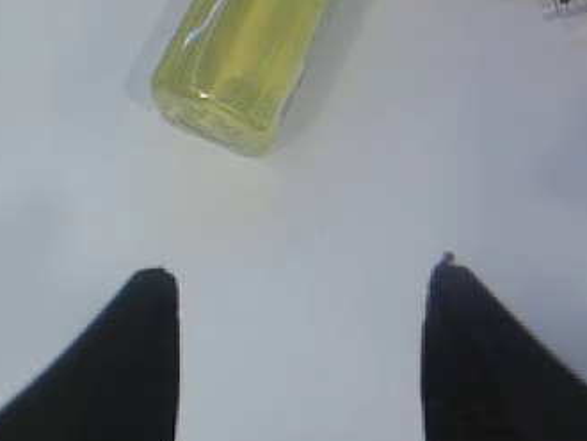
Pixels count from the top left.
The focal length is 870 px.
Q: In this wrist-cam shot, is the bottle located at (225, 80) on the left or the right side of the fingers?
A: left
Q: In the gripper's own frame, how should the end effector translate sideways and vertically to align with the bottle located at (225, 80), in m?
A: 0.032 left / 0.058 down
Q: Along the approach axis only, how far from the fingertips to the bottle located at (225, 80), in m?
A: 0.260
